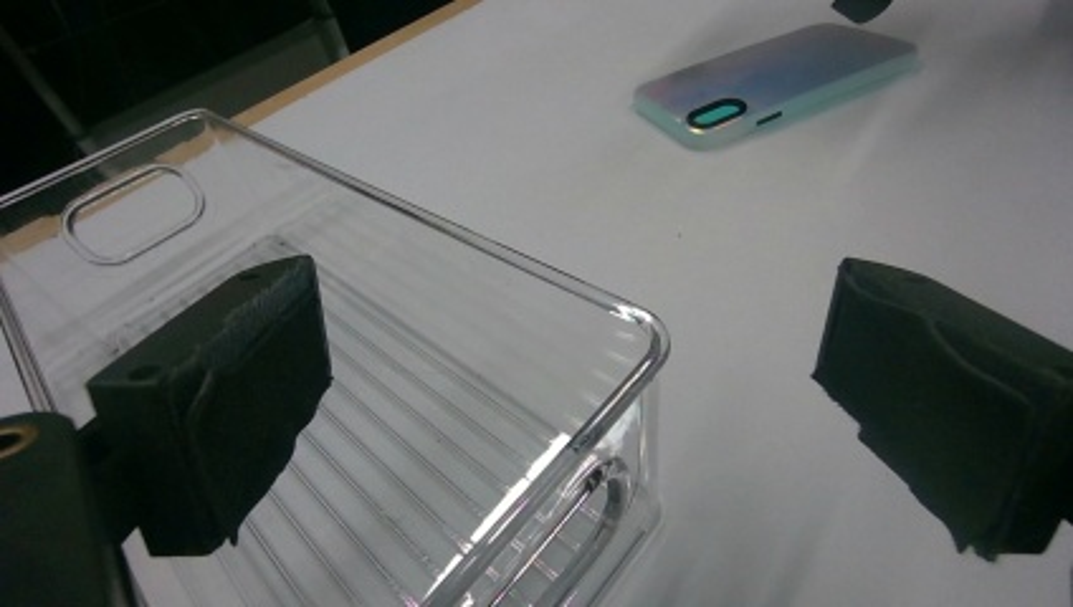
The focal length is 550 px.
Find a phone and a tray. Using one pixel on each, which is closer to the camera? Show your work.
Phone: pixel (783, 77), depth ≈ 30.9 cm
Tray: pixel (459, 496), depth ≈ 16.9 cm
Depths: 16.9 < 30.9
Answer: tray
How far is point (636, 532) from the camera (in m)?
0.148
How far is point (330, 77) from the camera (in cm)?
52.6
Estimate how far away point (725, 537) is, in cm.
14.7
